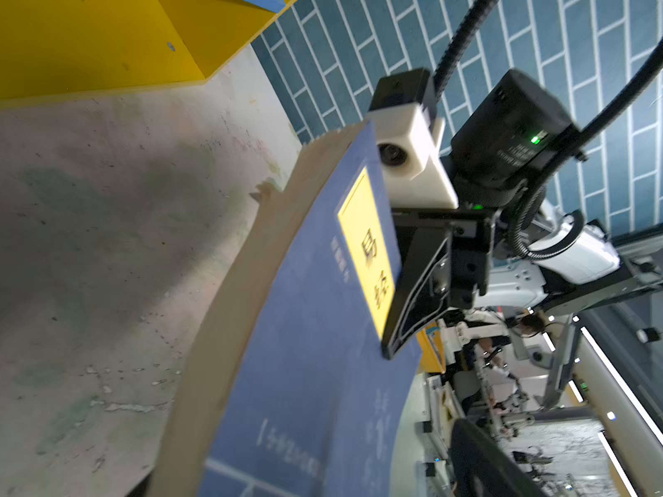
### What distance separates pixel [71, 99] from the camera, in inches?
The depth is 9.3 in.

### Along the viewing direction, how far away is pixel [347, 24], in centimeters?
It's about 58.2 cm away.

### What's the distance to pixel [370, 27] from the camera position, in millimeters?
I'd estimate 575 mm.

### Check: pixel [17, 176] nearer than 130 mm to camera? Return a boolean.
False

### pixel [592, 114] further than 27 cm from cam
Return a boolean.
True

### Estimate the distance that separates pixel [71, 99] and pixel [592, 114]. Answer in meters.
About 0.791 m apart.

